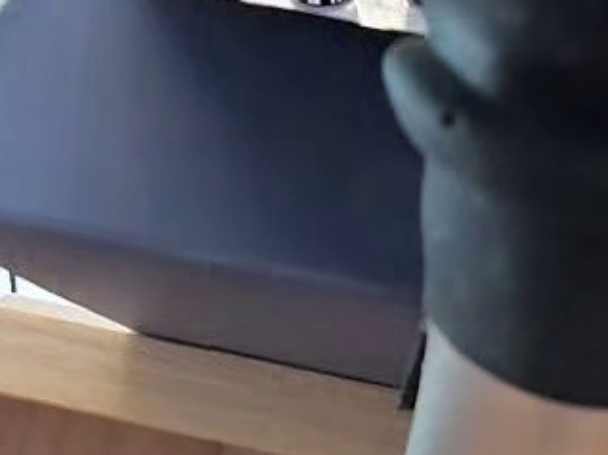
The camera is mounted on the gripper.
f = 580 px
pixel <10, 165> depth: 9.0 centimeters
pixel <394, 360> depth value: 10.5 centimeters
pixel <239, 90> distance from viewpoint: 9.1 centimeters
